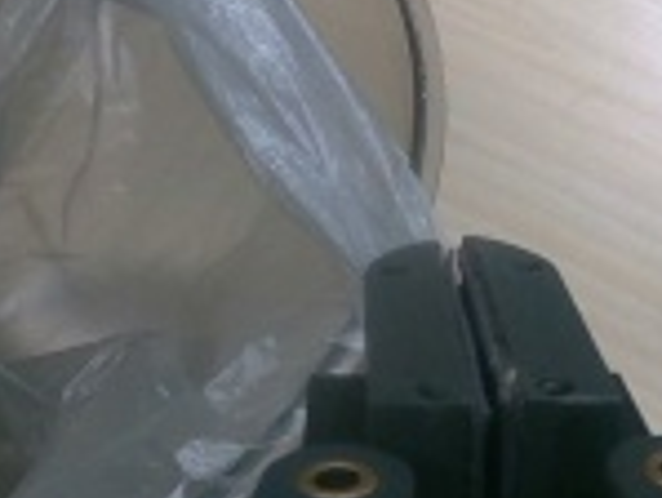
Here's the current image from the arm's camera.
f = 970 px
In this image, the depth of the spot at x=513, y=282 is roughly 0.100 m.
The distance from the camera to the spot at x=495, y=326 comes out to 0.091 m.
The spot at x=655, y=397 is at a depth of 0.274 m.
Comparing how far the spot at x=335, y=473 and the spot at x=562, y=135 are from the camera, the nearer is the spot at x=335, y=473.
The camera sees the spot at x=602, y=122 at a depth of 0.332 m.
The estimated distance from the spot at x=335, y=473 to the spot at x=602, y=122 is 0.283 m.
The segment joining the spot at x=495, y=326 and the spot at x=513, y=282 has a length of 0.011 m.
